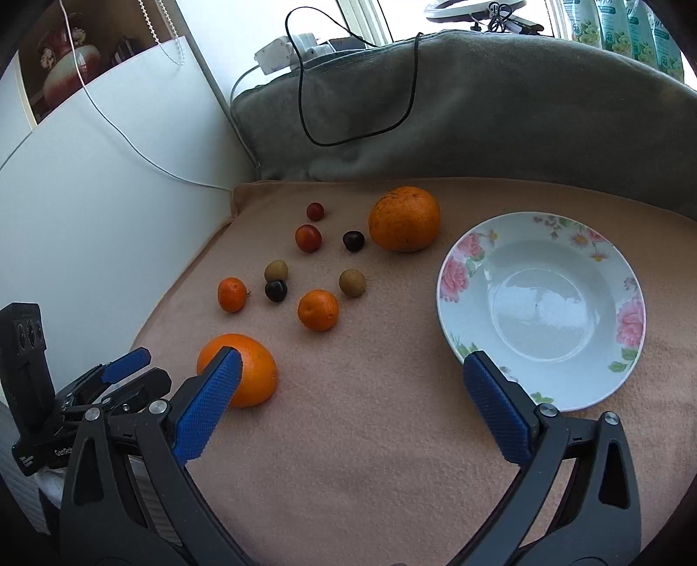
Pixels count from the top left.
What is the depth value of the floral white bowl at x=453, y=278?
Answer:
approximately 200 millimetres
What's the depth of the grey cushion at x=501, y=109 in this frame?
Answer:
approximately 205 millimetres
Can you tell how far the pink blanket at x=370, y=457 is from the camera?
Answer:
approximately 150 millimetres
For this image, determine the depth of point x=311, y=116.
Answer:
approximately 324 millimetres
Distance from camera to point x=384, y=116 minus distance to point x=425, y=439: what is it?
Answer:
approximately 137 millimetres
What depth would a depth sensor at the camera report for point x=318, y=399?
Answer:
approximately 194 millimetres
